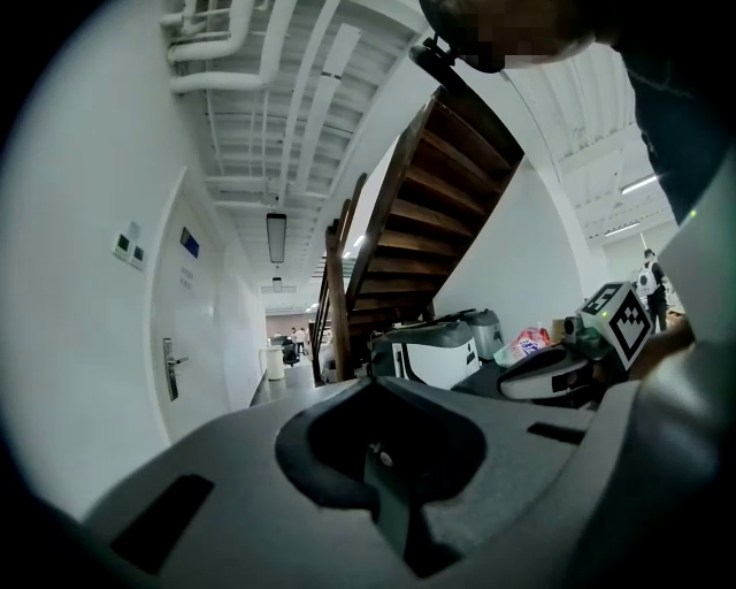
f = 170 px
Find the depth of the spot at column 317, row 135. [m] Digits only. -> 0.89
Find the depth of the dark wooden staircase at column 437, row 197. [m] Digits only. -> 1.33
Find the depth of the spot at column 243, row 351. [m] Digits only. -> 2.28
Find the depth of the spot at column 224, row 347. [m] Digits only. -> 1.52
